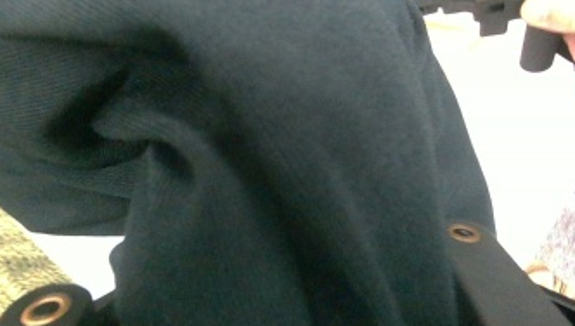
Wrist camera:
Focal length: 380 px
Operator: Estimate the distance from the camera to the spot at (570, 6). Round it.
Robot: 22 cm.
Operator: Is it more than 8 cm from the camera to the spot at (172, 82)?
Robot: No.
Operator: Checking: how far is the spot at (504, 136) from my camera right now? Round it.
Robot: 40 cm.
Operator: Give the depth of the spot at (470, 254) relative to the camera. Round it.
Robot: 7 cm.
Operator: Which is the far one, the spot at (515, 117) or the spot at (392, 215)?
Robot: The spot at (515, 117).
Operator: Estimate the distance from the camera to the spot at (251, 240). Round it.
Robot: 6 cm.
